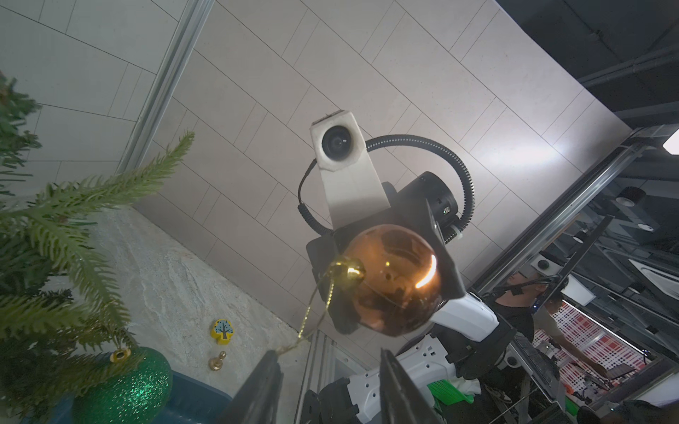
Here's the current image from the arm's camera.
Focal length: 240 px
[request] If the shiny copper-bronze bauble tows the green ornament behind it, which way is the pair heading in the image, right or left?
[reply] right
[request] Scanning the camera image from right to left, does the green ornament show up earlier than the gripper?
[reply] no
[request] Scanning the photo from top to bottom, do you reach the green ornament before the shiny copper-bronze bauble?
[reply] no
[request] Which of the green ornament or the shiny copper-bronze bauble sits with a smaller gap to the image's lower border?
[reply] the green ornament
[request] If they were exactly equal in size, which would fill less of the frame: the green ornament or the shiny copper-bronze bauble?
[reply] the green ornament
